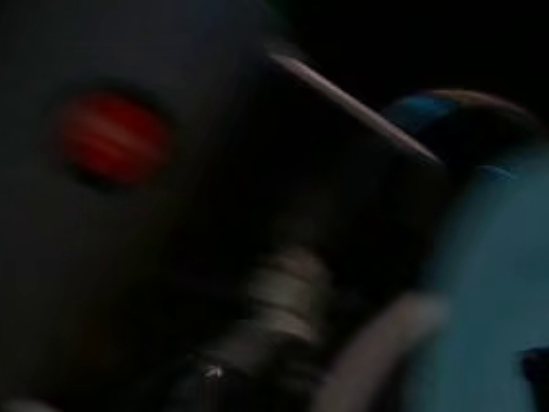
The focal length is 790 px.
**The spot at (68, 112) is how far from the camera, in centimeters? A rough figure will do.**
~32 centimeters

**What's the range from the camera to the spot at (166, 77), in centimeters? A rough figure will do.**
~33 centimeters

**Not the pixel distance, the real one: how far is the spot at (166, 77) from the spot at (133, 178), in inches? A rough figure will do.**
~2 inches

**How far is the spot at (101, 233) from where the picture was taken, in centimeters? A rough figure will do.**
~34 centimeters

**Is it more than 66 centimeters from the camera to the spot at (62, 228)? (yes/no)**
no

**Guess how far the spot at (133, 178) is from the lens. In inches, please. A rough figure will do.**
~13 inches

